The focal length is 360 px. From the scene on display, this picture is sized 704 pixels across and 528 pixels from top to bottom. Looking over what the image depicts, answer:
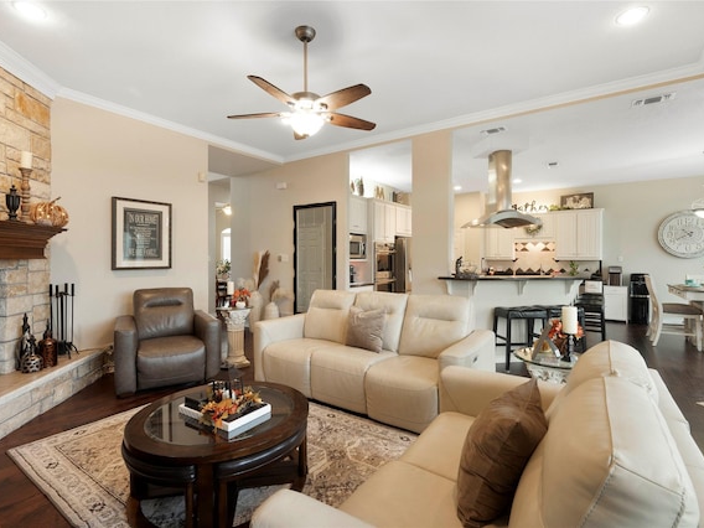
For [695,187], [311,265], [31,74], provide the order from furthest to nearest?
[695,187] → [311,265] → [31,74]

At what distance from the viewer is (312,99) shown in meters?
2.52

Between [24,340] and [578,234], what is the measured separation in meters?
8.75

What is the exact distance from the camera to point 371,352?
10.0 feet

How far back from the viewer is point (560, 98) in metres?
3.67

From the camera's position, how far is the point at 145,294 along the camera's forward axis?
3.74 m

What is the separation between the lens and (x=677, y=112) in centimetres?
392

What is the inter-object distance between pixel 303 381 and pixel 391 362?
79 cm

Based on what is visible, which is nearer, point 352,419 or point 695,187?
point 352,419

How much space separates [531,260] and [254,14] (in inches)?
302

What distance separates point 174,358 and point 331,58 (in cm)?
296

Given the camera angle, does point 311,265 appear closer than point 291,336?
No

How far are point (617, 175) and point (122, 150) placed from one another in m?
8.04

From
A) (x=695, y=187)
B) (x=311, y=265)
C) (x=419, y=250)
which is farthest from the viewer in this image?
(x=695, y=187)

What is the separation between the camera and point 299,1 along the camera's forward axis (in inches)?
91.8

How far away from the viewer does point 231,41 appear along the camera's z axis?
2.76 meters

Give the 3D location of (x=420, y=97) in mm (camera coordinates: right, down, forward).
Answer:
(706, -1714, 3706)

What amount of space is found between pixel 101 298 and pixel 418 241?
366 cm

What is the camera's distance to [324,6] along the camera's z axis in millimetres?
2376

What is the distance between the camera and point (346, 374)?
2.81 m

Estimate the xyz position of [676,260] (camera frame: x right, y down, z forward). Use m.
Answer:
(6.20, -0.06, 6.91)

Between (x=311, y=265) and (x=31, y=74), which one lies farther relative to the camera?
(x=311, y=265)

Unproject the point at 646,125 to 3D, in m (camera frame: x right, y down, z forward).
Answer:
(3.54, -1.66, 4.34)
